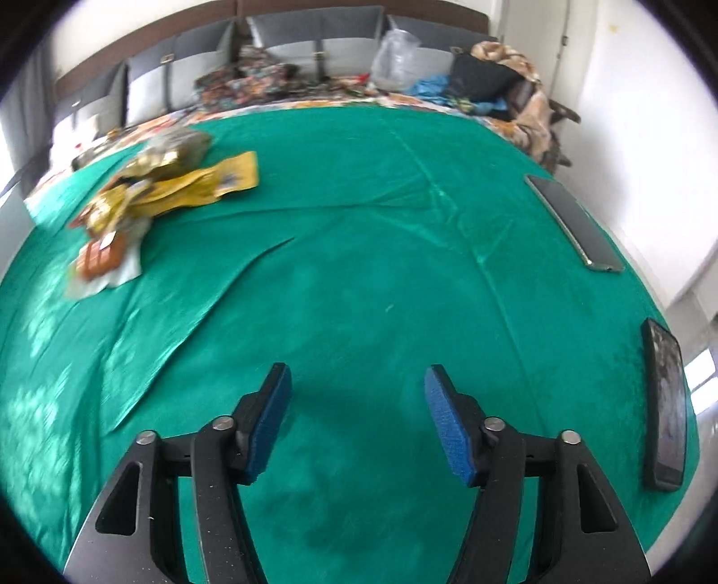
(1) Looking at this photo, what's the depth of the spot at (340, 102)?
(a) 706 millimetres
(b) 481 millimetres
(c) 1035 millimetres
Solution: a
(2) How far is the spot at (357, 128) located from the spot at (357, 150)?
(a) 89 millimetres
(b) 175 millimetres
(c) 342 millimetres
(d) 670 millimetres
Solution: a
(3) is the spot at (250, 420) further away than 40 millimetres from cam
(a) No
(b) Yes
Solution: b
(4) Who is nearer to the camera, the spot at (357, 150) or the spot at (481, 294)?
(a) the spot at (357, 150)
(b) the spot at (481, 294)
Solution: b
(5) Is the camera more than 160 millimetres away from the spot at (357, 128)?
(a) No
(b) Yes
Solution: b
